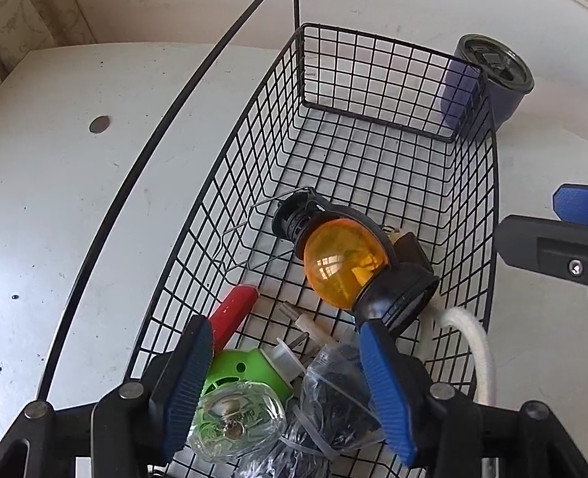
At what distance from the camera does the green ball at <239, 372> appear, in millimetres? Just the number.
179
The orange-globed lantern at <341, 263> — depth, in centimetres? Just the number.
18.5
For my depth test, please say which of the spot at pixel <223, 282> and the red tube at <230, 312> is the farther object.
spot at pixel <223, 282>
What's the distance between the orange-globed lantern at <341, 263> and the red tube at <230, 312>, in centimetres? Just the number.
7.5
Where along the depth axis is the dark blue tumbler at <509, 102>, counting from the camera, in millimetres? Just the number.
220
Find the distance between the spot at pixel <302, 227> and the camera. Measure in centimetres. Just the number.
20.8
